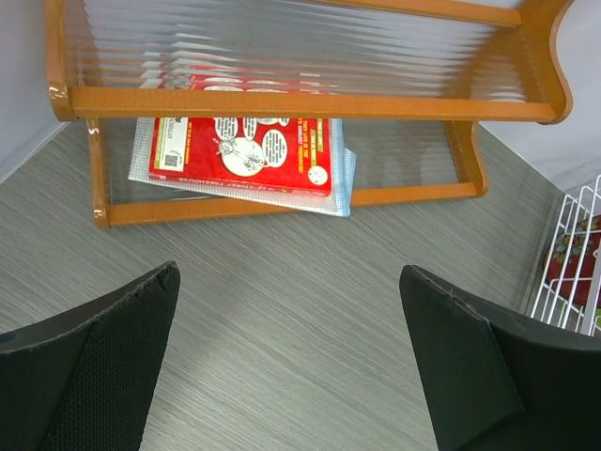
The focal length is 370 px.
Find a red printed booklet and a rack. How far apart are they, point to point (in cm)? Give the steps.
Red printed booklet: pixel (280, 155), depth ≈ 41.5 cm
Rack: pixel (455, 65), depth ≈ 51.4 cm
Offset across the image ≈ 28.2 cm
Depth offset = 51.4 − 41.5 = 9.9 cm
Total distance = √(offset across the image² + depth offset²) = √(28.2² + 9.9²) = 29.9 cm
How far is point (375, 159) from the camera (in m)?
0.50
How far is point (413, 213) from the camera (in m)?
0.50
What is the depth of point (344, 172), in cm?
44.7
